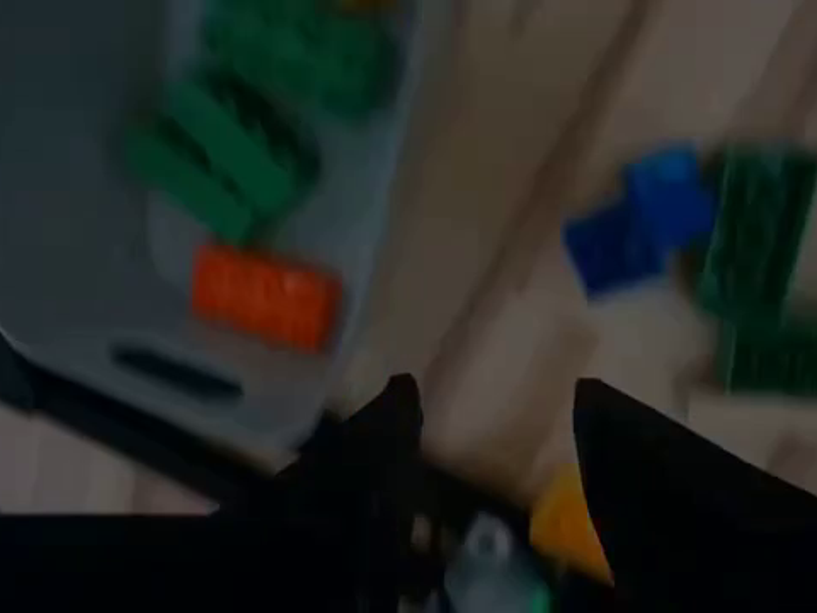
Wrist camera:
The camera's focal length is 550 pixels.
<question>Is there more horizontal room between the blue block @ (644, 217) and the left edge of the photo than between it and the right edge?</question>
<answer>yes</answer>
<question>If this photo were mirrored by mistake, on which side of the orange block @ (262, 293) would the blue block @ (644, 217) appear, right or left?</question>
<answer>left</answer>
